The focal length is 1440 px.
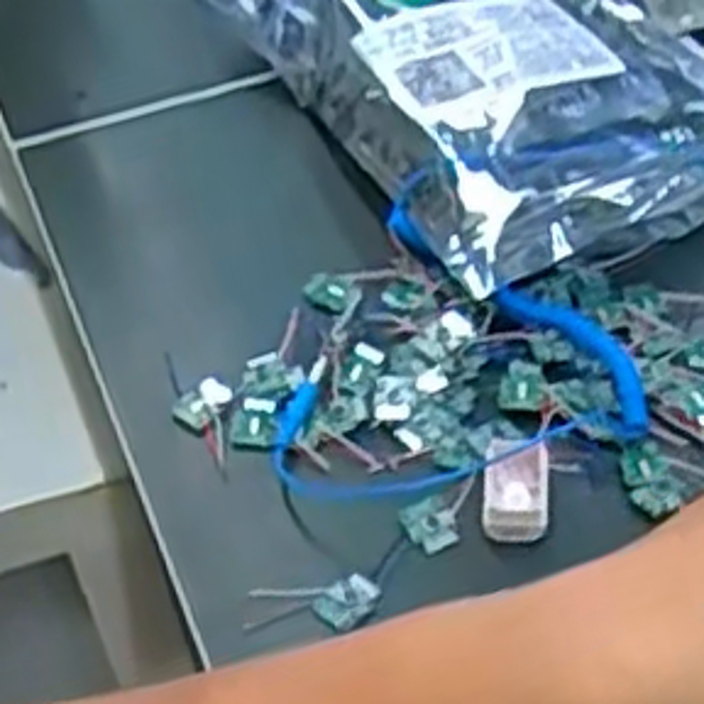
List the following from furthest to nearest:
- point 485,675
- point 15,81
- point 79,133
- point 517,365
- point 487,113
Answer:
point 15,81 → point 79,133 → point 487,113 → point 517,365 → point 485,675

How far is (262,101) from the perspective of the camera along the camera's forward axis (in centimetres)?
68.1

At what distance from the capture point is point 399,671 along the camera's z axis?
0.894 ft

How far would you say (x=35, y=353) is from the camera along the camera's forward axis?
700 mm

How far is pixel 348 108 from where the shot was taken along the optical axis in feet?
2.076

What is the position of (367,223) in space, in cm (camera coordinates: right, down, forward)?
(0.7, -5.4, 61.6)

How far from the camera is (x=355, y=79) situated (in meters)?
0.644

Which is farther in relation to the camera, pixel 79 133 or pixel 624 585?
pixel 79 133

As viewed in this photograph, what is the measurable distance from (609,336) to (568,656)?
0.968 ft

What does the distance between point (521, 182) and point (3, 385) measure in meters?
0.268

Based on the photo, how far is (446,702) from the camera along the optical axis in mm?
269

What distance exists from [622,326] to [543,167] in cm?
7.1

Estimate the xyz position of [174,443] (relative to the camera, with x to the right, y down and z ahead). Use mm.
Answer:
(-66, 35, 543)

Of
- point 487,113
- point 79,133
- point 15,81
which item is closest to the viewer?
point 487,113

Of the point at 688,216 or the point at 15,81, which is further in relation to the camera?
the point at 15,81

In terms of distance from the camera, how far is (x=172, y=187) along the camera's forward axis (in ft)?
2.134

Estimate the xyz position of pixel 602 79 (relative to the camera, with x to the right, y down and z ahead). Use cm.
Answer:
(10.8, -11.6, 62.5)

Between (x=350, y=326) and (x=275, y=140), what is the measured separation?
0.443ft

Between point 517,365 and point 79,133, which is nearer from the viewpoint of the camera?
point 517,365

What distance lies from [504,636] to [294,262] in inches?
14.42

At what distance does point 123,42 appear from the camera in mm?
947

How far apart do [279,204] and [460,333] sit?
0.411ft

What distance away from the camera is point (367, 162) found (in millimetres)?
617
